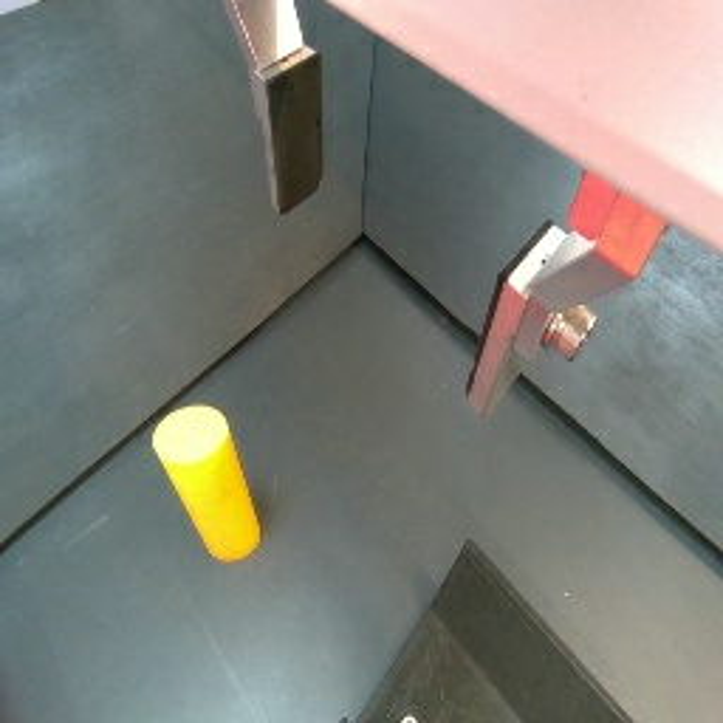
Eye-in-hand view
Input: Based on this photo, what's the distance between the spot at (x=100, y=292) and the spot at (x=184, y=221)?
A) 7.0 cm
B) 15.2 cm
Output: A
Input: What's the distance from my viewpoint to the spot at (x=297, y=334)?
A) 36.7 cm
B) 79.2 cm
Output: A
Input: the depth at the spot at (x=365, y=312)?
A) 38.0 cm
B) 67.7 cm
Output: A
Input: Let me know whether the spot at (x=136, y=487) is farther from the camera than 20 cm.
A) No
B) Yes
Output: B
